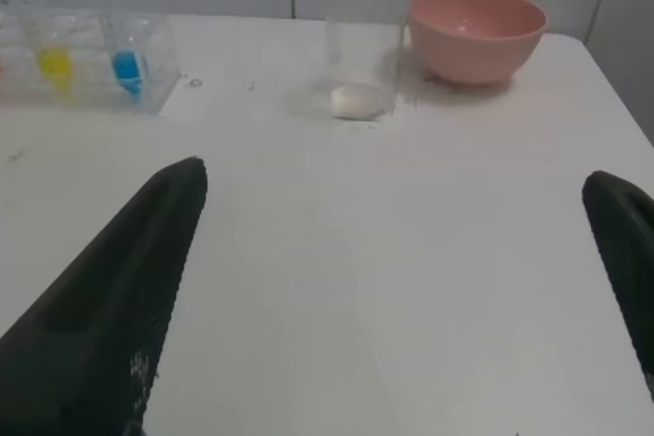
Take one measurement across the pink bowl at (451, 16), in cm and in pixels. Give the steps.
True size ≈ 12.7 cm
Edge pixels: (411, 35), (540, 35)
Apparent size = 540 − 411 = 129 px
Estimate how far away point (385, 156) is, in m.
0.459
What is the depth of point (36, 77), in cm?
52.3
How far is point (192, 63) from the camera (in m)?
0.587
